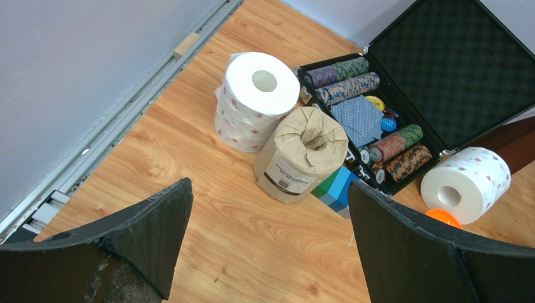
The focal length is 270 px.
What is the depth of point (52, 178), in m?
0.38
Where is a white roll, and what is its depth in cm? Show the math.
Location: (467, 182)
Edge pixels: (440, 208), (495, 153)
Span in the image = √((495 − 440)² + (208 − 153)²) = 78 px
Actual span ≈ 14.2 cm
Distance = focal length × actual span / span in the image = 270 × 14.2 / 78 = 49.2 cm
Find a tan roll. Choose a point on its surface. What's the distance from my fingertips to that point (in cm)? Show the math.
Where the fingertips would meet: pixel (269, 186), depth ≈ 14.9 cm
Tan roll: pixel (301, 156), depth ≈ 34.3 cm
Ahead = object depth − fingertip depth = 34.3 − 14.9 = 19.4 cm
Right of the fingertips ≈ 3.8 cm
Down from the fingertips ≈ -1.5 cm
Straight-line distance = √(ahead² + right² + down²) = √(19.4² + 3.8² + (-1.5)²) = 19.8 cm
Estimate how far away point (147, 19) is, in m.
0.43
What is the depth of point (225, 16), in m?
0.62
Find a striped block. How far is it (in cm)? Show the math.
Location: (331, 190)
Edge pixels: (329, 206), (353, 174)
Span in the image = √((353 − 329)² + (206 − 174)²) = 40 px
Actual span ≈ 7.0 cm
Distance = focal length × actual span / span in the image = 270 × 7.0 / 40 = 47.2 cm
